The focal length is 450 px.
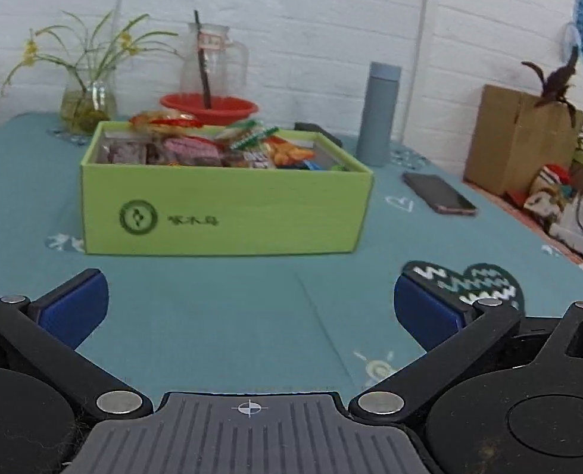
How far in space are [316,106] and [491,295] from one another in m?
0.641

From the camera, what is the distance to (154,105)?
0.862 meters

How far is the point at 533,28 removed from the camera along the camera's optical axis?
96.6 centimetres

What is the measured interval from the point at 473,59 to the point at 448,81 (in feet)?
0.307

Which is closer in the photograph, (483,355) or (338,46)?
(483,355)

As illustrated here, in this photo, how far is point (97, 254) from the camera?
1.274 ft

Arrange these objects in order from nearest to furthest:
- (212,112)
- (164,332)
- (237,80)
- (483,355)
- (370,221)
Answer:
(483,355)
(164,332)
(370,221)
(212,112)
(237,80)

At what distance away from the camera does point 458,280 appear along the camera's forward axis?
0.448 metres

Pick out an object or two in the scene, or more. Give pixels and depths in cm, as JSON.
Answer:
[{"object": "snack-filled green box", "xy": [225, 209], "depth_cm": 40.5}]

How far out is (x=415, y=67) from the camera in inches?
37.27

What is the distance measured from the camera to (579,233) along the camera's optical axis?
784 mm

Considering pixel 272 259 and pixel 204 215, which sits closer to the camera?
pixel 204 215

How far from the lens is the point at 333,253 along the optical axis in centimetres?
46.7

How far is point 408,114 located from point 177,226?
29.93 inches

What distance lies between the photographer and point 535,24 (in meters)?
0.961

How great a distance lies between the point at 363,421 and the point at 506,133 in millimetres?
1046

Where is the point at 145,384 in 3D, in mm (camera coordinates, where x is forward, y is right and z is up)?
(267, -92, -99)

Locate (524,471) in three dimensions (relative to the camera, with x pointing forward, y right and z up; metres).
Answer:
(0.049, 0.032, -0.033)
